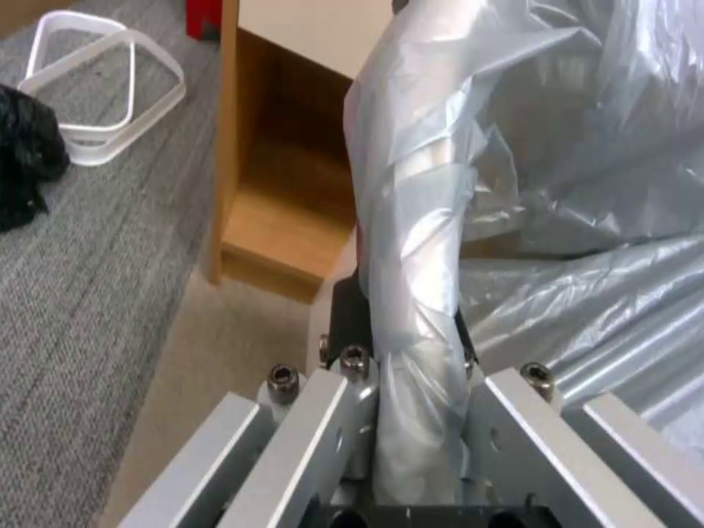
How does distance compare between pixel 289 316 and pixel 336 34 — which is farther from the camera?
pixel 289 316

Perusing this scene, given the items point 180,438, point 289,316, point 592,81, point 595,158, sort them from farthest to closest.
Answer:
point 289,316 > point 180,438 > point 595,158 > point 592,81

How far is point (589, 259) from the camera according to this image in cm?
19.1

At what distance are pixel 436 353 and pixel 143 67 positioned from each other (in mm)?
773

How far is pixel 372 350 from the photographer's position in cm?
10.5

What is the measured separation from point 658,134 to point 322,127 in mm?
549

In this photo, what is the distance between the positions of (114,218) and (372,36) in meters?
0.41

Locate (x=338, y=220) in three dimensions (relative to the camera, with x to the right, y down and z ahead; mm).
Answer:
(-22, -48, 544)

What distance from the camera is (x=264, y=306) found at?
19.96 inches

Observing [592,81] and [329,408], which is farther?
[592,81]

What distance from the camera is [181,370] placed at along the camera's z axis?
1.403 ft

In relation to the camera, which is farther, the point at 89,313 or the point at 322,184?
the point at 322,184

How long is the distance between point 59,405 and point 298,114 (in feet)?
1.52

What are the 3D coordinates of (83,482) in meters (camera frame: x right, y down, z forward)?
(-0.262, 0.161, 0.345)

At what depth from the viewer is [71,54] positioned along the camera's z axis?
586 millimetres

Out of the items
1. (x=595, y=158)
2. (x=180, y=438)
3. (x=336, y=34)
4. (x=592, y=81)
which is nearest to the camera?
(x=592, y=81)

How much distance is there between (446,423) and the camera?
91mm

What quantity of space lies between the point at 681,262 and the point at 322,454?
210mm

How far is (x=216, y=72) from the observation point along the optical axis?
739 mm

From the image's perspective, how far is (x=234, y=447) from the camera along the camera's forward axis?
0.252ft

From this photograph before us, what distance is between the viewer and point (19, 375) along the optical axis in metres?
0.37

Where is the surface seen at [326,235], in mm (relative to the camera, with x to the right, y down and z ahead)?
(-38, -30, 520)

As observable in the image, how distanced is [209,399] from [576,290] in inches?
15.24
